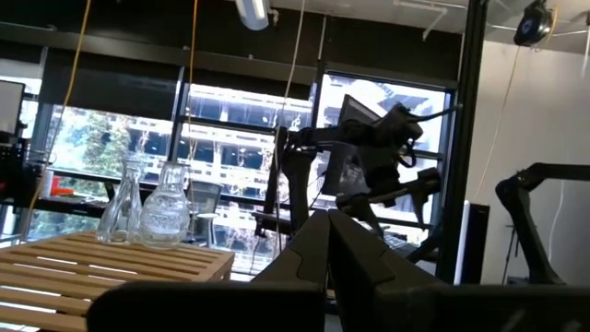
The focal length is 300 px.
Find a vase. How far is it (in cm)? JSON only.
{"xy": [162, 229], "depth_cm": 44.6}
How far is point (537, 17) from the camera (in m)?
2.61
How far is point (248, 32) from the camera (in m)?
3.25
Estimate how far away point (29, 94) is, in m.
3.07
